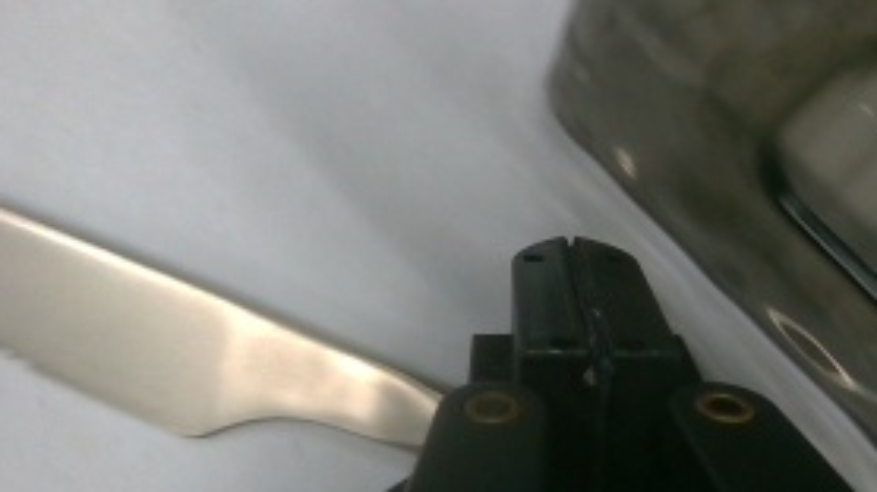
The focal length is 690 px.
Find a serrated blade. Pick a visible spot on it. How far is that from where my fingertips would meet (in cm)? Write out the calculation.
Where the fingertips would meet: pixel (554, 316), depth ≈ 11.2 cm
Serrated blade: pixel (203, 367), depth ≈ 10.4 cm
Ahead = object depth − fingertip depth = 10.4 − 11.2 = -0.8 cm
Right of the fingertips ≈ -5.4 cm
Down from the fingertips ≈ 0.7 cm
Straight-line distance = √(ahead² + right² + down²) = √((-0.8)² + (-5.4)² + 0.7²) = 5.5 cm
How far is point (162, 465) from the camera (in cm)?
10.0
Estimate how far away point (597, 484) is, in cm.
7.7
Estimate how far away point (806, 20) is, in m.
0.065
